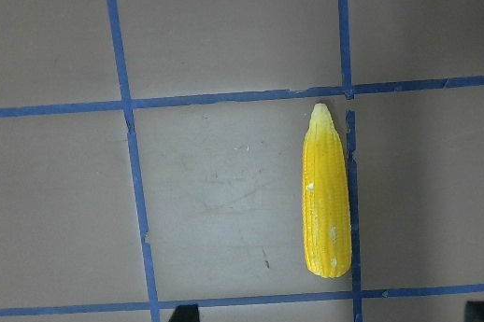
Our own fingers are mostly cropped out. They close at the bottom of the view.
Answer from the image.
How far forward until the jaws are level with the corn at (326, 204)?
276 millimeters

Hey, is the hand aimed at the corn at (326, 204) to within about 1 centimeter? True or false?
false

